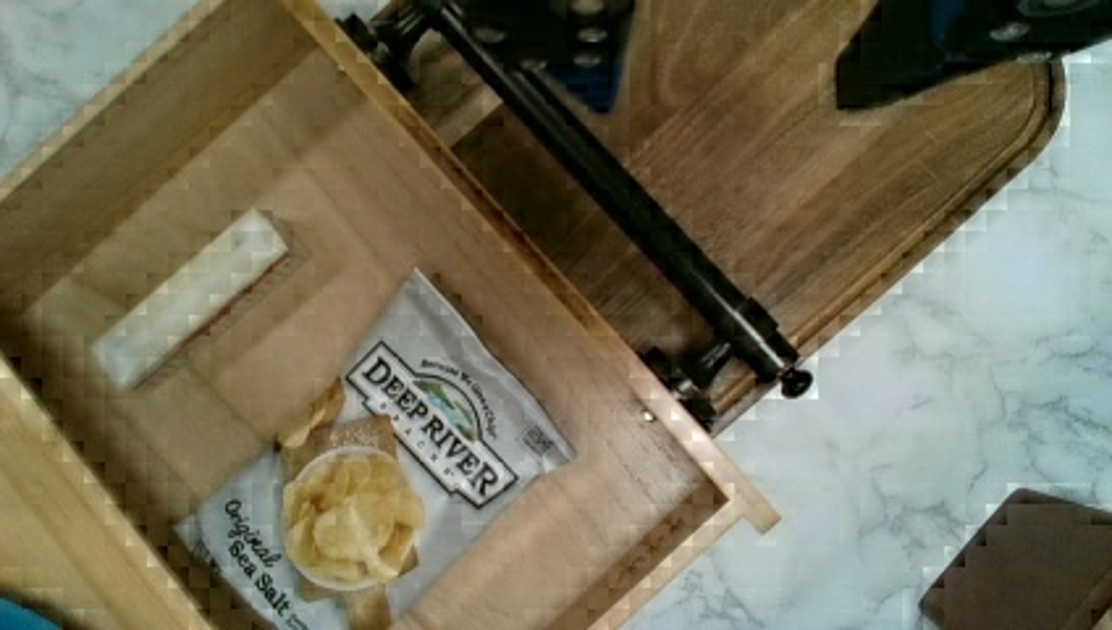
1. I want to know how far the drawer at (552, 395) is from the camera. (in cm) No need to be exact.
About 44cm
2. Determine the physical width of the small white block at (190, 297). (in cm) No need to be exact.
About 3cm
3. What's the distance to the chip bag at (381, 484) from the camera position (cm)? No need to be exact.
About 40cm
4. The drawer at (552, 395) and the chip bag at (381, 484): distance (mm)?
About 99mm
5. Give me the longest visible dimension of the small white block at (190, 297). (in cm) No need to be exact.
About 11cm
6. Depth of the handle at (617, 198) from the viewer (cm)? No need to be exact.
About 39cm
